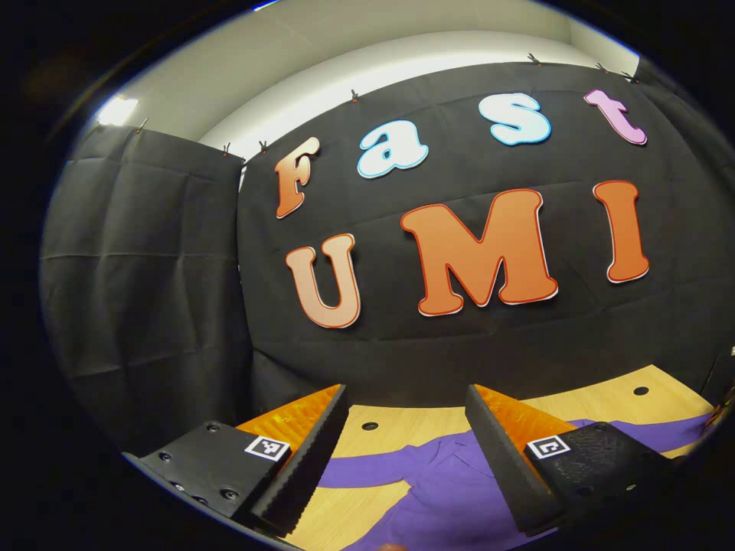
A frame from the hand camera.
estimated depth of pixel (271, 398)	93 cm
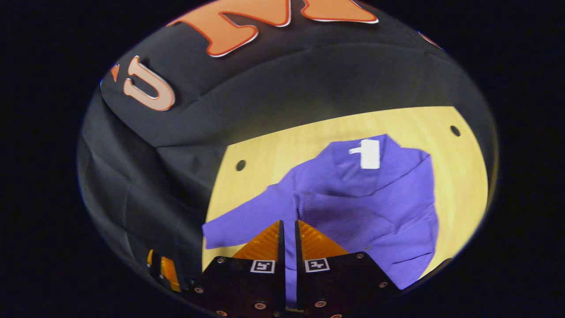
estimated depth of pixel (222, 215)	41 cm
